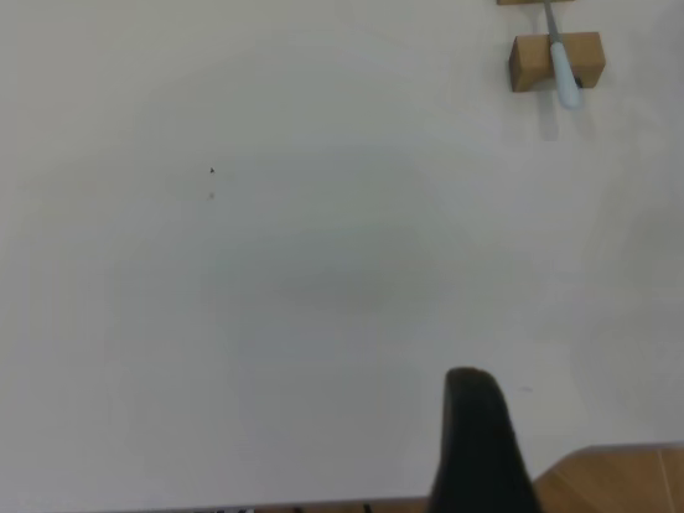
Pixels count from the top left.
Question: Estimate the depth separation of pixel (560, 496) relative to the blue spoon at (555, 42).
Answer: 87.1 centimeters

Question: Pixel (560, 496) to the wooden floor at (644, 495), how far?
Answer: 15.1 centimeters

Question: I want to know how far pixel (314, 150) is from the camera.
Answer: 54.2 centimeters

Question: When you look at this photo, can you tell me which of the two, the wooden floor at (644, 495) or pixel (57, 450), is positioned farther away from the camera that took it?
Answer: the wooden floor at (644, 495)

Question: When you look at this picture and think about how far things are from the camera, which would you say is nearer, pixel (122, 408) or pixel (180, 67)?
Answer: pixel (122, 408)

